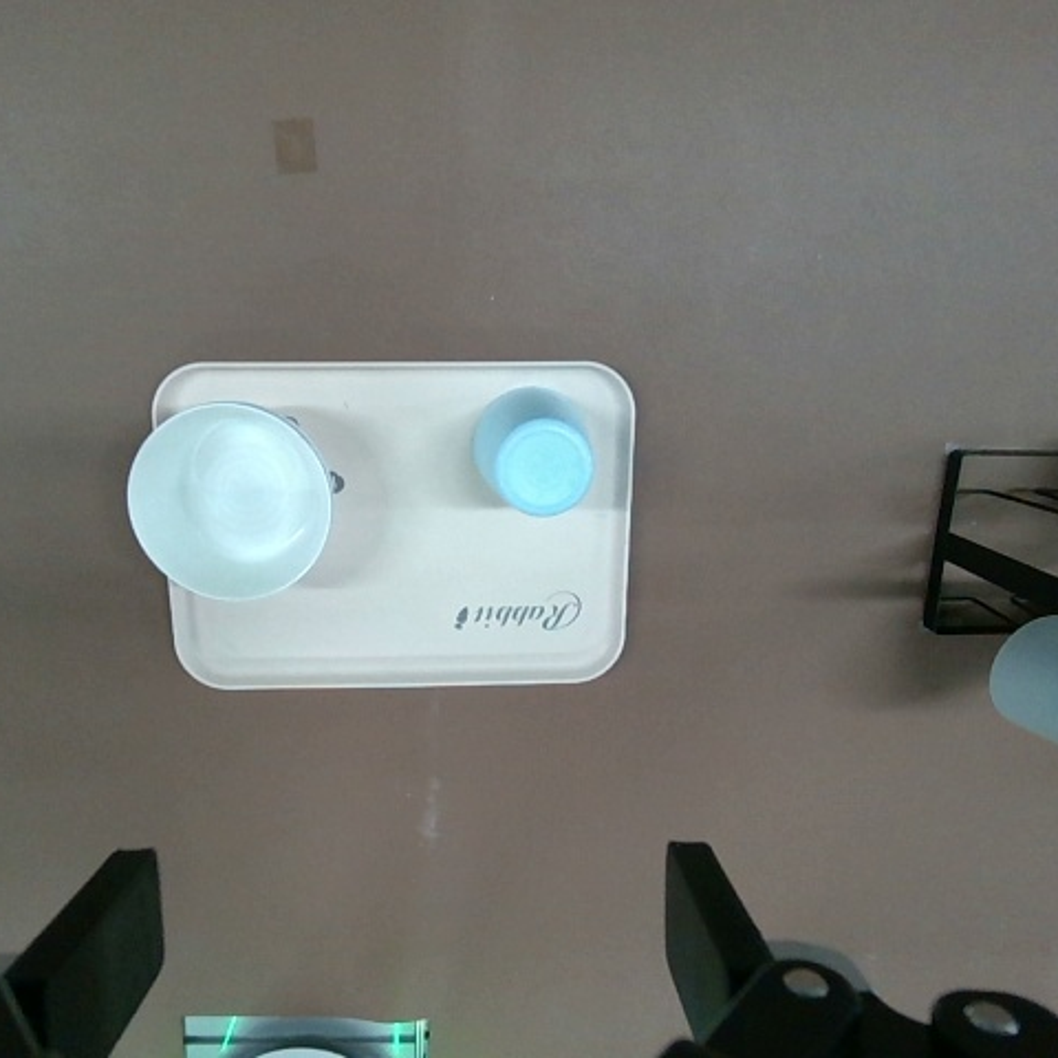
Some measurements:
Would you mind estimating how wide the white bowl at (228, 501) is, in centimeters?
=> 11.9 cm.
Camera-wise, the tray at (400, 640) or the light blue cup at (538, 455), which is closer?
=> The light blue cup.
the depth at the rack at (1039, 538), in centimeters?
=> 59.1 cm.
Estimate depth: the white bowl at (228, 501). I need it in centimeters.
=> 54.1 cm.
